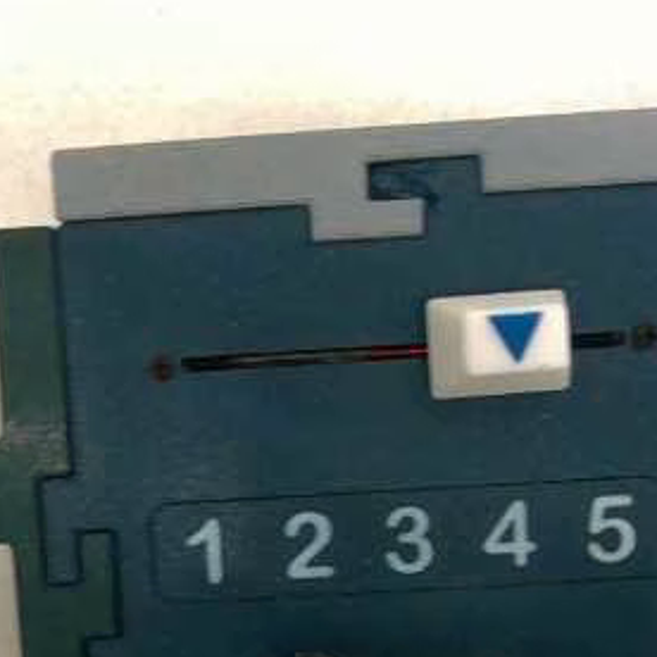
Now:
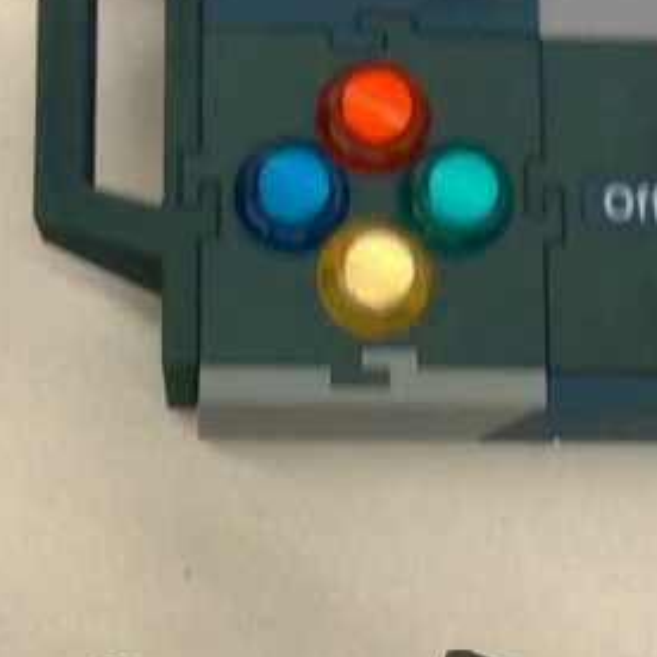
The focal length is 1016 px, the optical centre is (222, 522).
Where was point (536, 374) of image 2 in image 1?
out of view
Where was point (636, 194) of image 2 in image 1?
out of view
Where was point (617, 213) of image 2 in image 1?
out of view
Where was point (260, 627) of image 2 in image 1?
out of view
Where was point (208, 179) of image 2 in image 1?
out of view
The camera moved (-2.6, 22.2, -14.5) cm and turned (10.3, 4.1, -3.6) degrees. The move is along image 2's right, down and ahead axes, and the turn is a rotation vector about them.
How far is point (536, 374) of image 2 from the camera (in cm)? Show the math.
Match in image 1: out of view, so can't triangulate
Estimated depth ≈ 28.7 cm
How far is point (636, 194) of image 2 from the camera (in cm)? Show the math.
Match in image 1: out of view, so can't triangulate
Estimated depth ≈ 29.2 cm
